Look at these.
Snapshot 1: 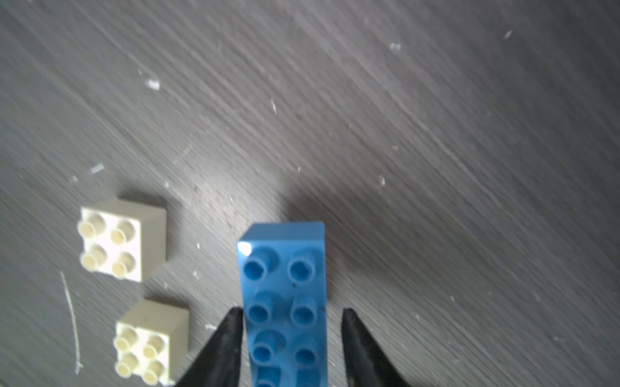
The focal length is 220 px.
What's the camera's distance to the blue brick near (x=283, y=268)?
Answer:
7.5 centimetres
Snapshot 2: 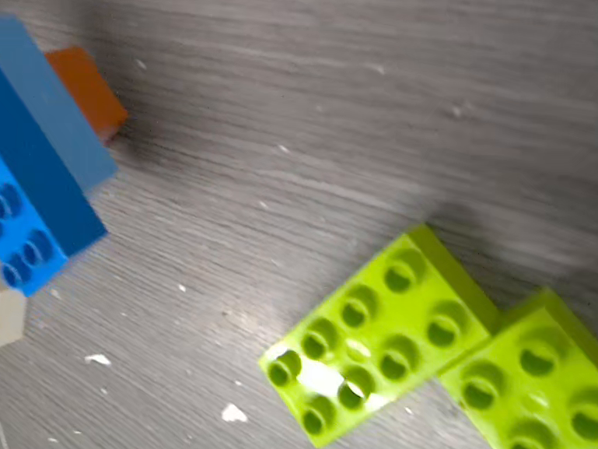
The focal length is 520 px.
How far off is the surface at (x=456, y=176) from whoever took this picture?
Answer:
15.5 centimetres
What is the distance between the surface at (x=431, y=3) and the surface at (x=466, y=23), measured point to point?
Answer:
1.1 centimetres
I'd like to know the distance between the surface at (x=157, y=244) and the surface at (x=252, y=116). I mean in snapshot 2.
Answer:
6.7 centimetres
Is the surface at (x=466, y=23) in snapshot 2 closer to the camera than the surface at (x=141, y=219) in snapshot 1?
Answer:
nope
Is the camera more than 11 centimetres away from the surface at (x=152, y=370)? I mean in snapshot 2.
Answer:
yep
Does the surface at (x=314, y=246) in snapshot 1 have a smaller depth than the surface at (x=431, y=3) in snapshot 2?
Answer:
yep
